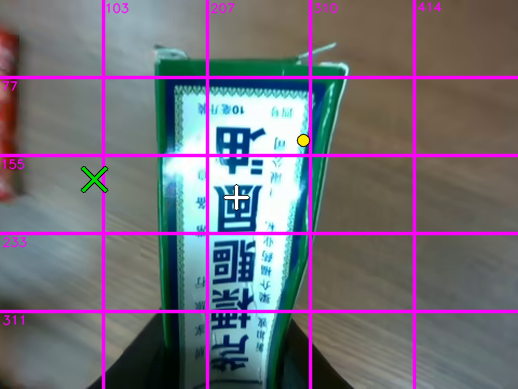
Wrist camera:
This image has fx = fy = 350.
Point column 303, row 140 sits 6 centimeters from the camera.
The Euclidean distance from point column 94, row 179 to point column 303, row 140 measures 30 centimeters.
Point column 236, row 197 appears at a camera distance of 6 centimeters.
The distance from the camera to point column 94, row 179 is 31 centimeters.
